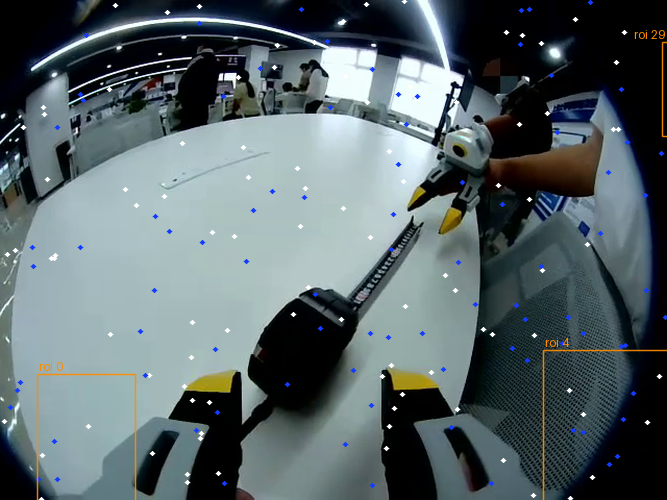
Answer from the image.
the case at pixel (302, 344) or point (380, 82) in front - The case at pixel (302, 344)
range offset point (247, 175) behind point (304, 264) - 153 mm
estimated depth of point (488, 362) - 195 mm
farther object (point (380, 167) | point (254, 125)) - Point (254, 125)
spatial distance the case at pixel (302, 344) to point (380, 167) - 617 mm
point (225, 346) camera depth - 179 mm
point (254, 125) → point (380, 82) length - 5231 mm
